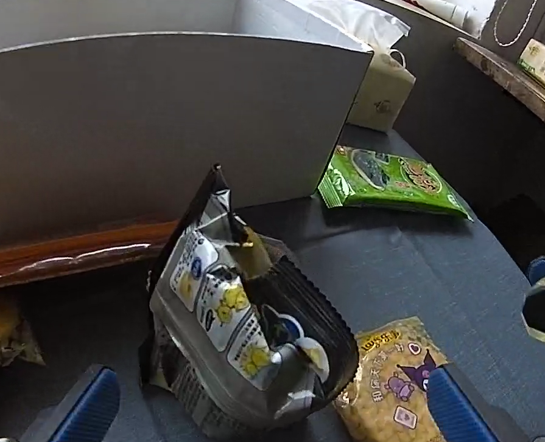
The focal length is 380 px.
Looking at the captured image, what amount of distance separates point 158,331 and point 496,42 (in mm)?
795

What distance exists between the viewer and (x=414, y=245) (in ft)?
0.904

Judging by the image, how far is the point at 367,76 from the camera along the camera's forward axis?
349 mm

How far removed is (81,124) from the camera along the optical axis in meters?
0.154

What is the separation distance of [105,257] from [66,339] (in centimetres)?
5.4

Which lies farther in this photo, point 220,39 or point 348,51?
point 348,51

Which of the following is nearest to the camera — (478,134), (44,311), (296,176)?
(44,311)

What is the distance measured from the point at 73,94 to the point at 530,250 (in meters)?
1.322

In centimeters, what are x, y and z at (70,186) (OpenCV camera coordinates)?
(-10.4, -2.0, 17.4)

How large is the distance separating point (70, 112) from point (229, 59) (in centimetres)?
7.8

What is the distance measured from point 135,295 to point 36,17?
0.872 feet

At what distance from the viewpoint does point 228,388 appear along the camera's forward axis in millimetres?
108

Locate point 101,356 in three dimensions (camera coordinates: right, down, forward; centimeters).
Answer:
(-8.2, 6.3, 15.7)

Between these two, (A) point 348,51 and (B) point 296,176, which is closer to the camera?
(A) point 348,51

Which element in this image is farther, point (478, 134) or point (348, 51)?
point (478, 134)

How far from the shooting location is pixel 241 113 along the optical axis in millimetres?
196

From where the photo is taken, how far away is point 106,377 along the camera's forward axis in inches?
3.73

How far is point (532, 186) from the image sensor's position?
1.030 metres

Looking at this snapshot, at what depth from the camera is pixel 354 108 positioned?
37.4 centimetres

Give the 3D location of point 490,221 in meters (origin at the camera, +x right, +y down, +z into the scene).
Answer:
(0.775, -0.014, 1.175)

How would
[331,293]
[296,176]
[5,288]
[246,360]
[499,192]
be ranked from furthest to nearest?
1. [499,192]
2. [296,176]
3. [331,293]
4. [5,288]
5. [246,360]

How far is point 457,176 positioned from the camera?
3.074ft

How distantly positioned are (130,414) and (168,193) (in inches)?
4.89
